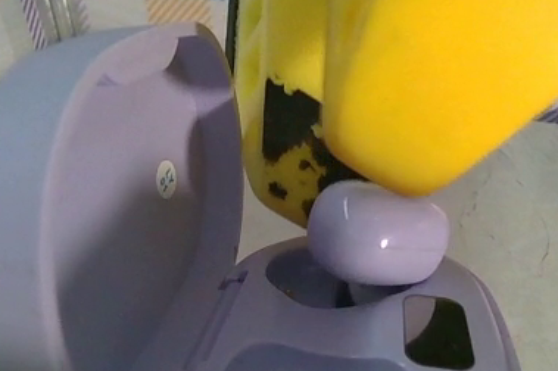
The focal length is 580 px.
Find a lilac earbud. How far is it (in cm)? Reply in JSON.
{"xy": [379, 239], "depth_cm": 7.5}
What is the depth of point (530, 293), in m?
0.401
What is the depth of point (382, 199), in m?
0.077
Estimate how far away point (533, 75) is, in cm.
5.9
